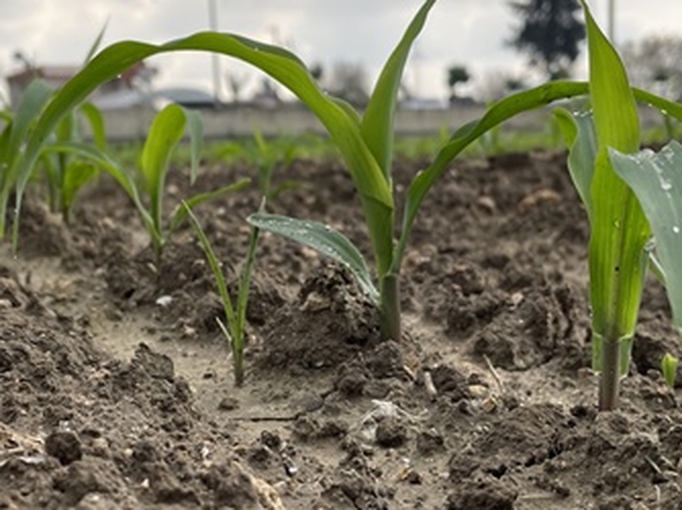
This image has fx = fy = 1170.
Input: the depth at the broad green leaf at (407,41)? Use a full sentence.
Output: From where the picture was taken, the broad green leaf at (407,41) is about 18 inches away.
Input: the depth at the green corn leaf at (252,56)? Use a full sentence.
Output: From where the picture was taken, the green corn leaf at (252,56) is about 17 inches away.
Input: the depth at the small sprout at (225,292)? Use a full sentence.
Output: From where the picture was taken, the small sprout at (225,292) is about 19 inches away.
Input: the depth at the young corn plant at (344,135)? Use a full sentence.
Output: From where the picture was taken, the young corn plant at (344,135) is about 18 inches away.
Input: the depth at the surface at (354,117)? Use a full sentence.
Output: From where the picture was taken, the surface at (354,117) is about 18 inches away.
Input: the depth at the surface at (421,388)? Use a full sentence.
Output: From where the picture was taken, the surface at (421,388) is about 19 inches away.
